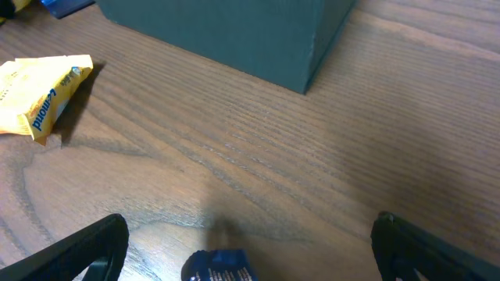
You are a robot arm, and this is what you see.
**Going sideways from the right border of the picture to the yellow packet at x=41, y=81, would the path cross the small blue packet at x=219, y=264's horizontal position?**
yes

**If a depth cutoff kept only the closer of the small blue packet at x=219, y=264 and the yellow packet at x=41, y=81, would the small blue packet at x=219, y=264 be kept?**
yes

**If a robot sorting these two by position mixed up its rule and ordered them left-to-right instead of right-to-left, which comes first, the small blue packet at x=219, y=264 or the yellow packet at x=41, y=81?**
the yellow packet

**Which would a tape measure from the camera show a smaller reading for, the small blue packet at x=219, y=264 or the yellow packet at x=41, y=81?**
the small blue packet

